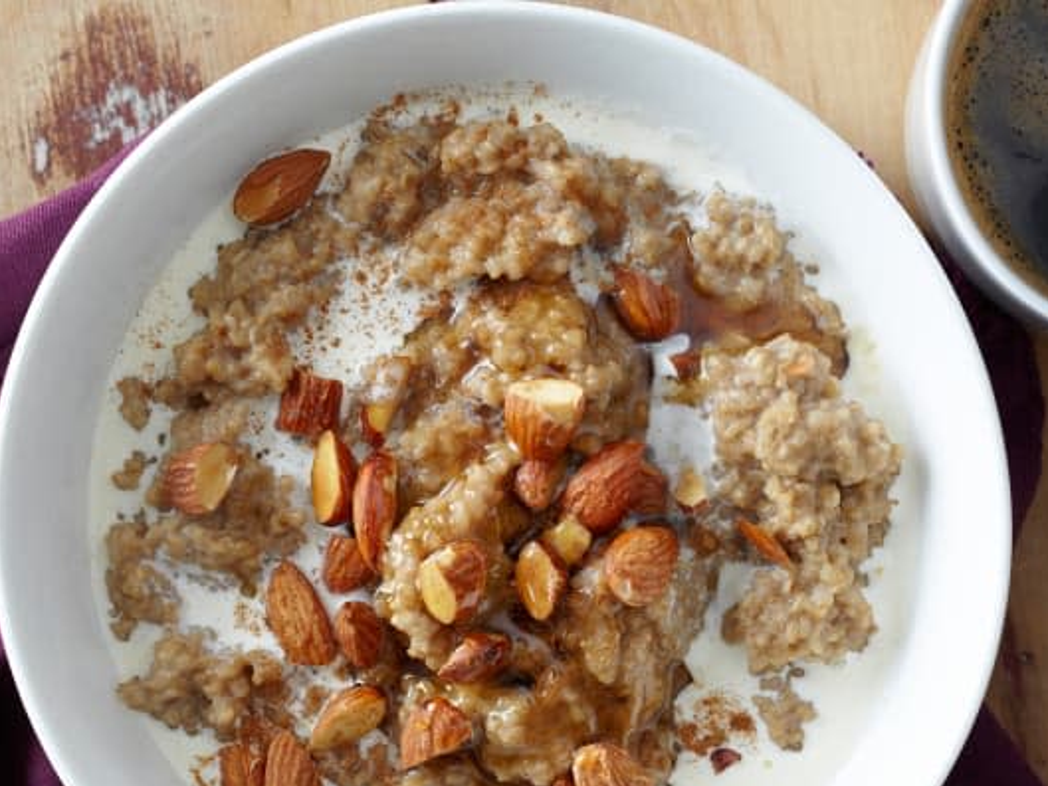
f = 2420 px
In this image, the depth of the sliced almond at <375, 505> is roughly 46.2 centimeters.
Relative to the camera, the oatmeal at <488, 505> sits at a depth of 45.9 centimeters.
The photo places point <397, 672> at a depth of 47.7 centimeters.
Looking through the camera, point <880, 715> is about 48.6 centimeters away.
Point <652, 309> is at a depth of 47.1 centimeters.
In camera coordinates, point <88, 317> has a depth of 47.2 centimeters.
